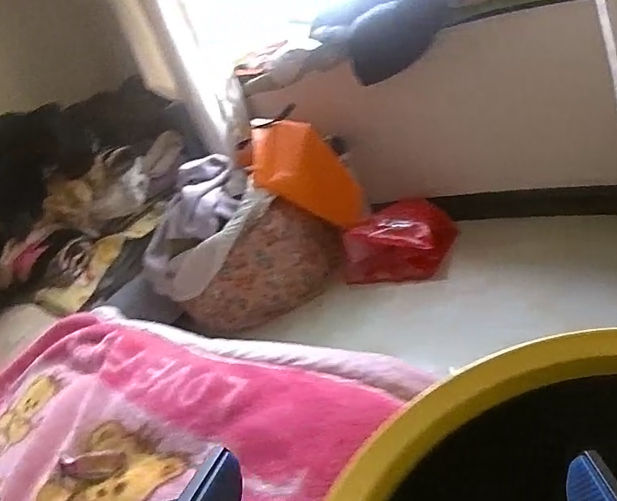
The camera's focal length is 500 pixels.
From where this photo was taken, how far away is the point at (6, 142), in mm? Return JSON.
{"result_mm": 1640}

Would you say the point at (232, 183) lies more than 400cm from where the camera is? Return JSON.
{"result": false}

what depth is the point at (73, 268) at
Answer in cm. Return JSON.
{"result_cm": 165.7}

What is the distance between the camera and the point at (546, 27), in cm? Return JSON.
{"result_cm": 110.3}

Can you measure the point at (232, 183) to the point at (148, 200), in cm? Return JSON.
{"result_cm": 41.3}

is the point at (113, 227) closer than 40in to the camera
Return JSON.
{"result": false}

